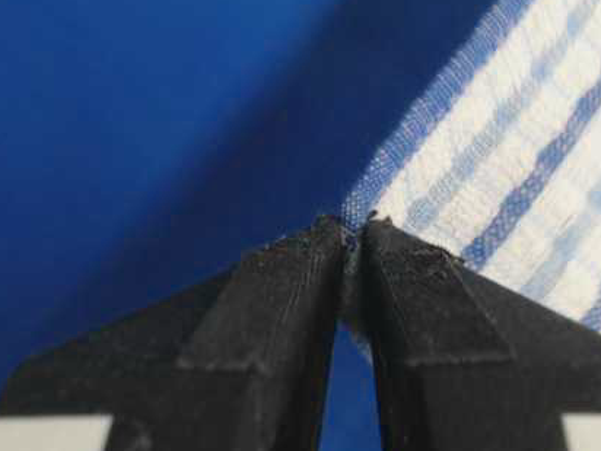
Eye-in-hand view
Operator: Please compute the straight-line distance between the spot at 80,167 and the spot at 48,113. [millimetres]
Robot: 14 mm.
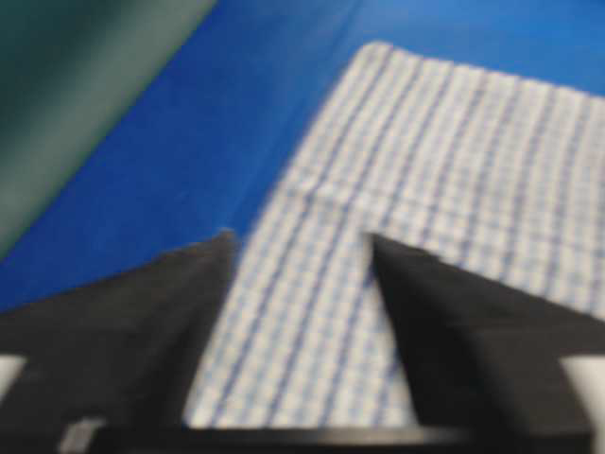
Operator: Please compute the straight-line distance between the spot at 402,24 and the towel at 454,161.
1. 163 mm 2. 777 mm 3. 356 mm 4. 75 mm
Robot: 1.
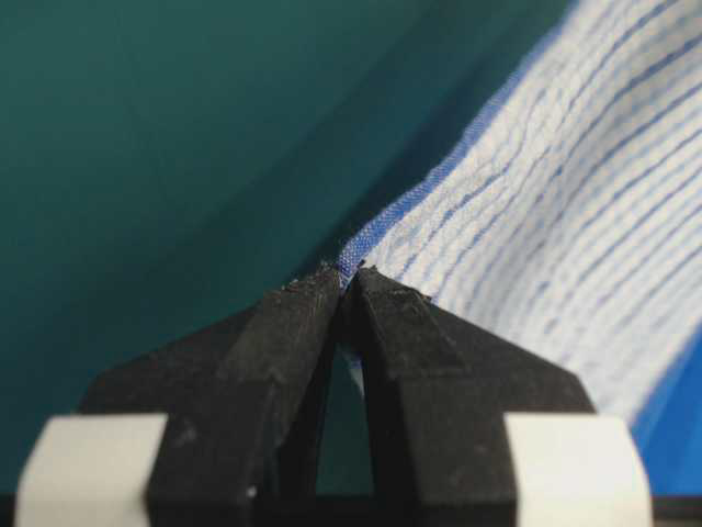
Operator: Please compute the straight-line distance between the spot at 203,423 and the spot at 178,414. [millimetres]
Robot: 5 mm.
